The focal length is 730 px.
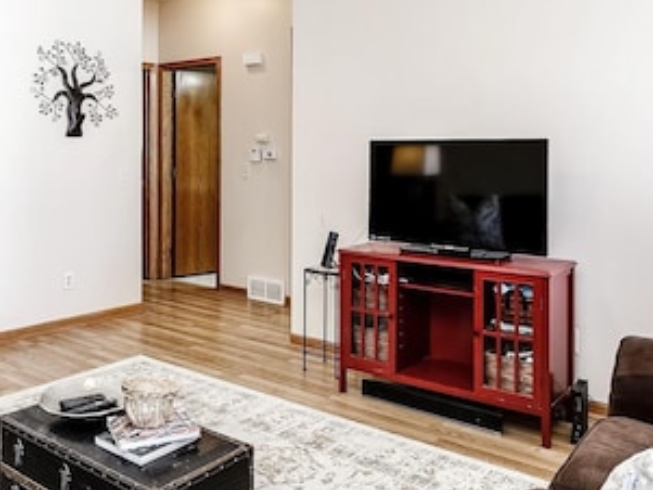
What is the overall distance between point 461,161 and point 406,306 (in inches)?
30.3

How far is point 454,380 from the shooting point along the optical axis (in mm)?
3613

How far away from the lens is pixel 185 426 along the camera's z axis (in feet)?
6.87

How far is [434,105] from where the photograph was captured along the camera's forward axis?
4.12 meters

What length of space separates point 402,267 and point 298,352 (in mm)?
1262

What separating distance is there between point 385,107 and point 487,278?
4.52 feet

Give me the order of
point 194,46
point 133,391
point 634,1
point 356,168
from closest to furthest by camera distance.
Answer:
1. point 133,391
2. point 634,1
3. point 356,168
4. point 194,46

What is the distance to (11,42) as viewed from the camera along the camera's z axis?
456 cm

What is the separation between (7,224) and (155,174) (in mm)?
2242

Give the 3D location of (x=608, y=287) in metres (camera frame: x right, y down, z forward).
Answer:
(1.32, 0.20, 3.66)

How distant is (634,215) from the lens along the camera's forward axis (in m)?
3.56

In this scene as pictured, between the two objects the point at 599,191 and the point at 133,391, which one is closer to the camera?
the point at 133,391

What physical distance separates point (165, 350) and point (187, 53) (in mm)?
3222

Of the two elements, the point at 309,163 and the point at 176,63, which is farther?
the point at 176,63

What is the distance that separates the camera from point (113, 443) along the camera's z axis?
201 centimetres

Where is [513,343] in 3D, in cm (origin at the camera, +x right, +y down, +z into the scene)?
(81, 44, 337)

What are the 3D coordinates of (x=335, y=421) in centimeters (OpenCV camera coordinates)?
(3, 83, 347)

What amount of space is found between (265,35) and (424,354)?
10.7 feet

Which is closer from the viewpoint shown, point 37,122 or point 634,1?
point 634,1

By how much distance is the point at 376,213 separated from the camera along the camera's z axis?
3965 mm

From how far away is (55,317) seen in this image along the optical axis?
16.4 feet

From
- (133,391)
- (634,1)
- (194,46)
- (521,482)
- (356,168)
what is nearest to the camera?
(133,391)

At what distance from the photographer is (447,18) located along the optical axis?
4032 millimetres
